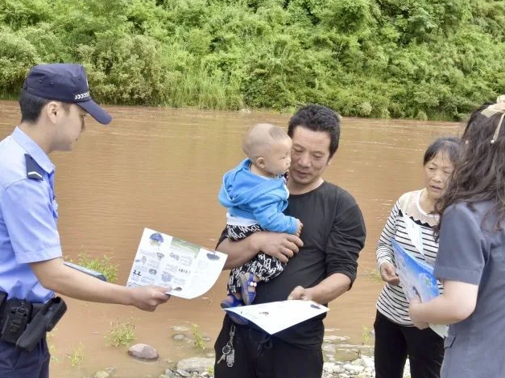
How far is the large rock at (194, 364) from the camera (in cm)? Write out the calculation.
Edges: (176, 365), (213, 364)
Actual size ≈ 27.4 cm
Size in pixels = √((213 − 176)² + (365 − 364)²) = 37 px
Focal length ≈ 730 px
Depth = focal length × actual size ÷ size in pixels = 730 × 27.4 ÷ 37 = 540.6 cm
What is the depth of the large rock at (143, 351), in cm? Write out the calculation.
Edges: (127, 350), (159, 355)
Actual size ≈ 24.1 cm
Size in pixels = √((159 − 127)² + (355 − 350)²) = 32 px
Depth = focal length × actual size ÷ size in pixels = 730 × 24.1 ÷ 32 = 549.8 cm
